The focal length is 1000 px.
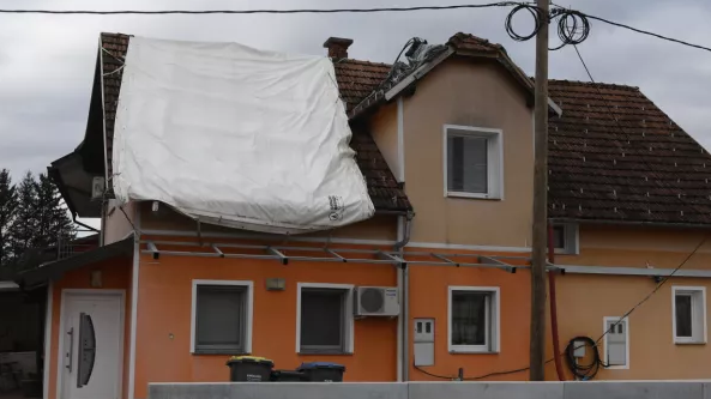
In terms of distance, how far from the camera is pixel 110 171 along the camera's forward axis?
60.4 feet

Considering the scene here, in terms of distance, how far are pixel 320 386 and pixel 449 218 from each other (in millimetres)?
5915

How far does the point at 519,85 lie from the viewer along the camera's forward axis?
20962 millimetres

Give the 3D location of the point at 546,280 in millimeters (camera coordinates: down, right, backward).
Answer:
(1514, 3535, -18700)

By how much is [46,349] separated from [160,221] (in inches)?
123

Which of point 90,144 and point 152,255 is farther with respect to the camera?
point 90,144

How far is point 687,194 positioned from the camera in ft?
73.5

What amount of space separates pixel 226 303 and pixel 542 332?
573 cm

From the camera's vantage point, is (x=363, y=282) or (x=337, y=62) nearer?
(x=363, y=282)

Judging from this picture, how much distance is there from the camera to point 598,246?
69.6 feet

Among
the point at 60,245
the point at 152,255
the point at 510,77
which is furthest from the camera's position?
the point at 60,245

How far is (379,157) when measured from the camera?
20.4 metres

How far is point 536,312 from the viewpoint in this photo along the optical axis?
58.3 ft

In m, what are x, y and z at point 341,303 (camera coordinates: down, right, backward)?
(2.01, -0.28, -19.30)

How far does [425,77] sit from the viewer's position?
20.2m

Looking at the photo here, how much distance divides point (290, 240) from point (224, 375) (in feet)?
9.05

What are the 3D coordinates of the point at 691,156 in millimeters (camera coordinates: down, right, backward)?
(-1020, 7941, -23966)

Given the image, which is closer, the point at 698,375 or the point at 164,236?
the point at 164,236

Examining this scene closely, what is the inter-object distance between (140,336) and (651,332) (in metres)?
10.8

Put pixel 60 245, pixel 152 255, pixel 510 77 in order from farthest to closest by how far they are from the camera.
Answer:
pixel 60 245, pixel 510 77, pixel 152 255

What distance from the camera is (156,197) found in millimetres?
16885

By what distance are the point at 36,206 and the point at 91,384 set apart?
61548 mm

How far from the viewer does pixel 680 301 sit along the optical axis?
22120 millimetres
